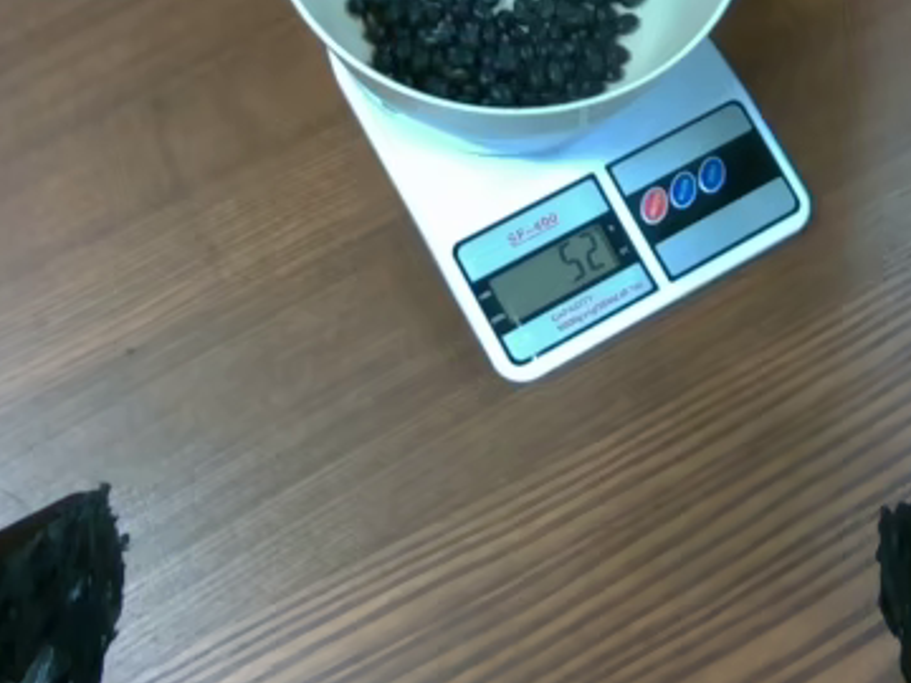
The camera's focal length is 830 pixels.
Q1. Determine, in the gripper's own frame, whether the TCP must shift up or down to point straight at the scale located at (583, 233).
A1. down

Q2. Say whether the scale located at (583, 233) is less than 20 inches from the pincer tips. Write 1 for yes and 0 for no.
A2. 1

